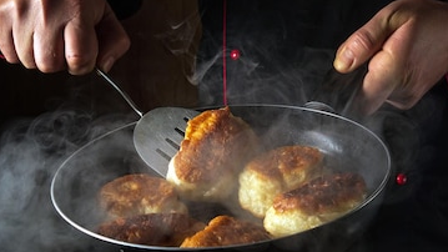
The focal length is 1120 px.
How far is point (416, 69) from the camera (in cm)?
89.3
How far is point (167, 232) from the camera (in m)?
0.883
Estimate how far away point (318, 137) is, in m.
0.996
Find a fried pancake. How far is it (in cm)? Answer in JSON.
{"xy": [151, 228], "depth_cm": 87.2}
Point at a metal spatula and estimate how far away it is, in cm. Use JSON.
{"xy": [156, 130], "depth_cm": 98.3}
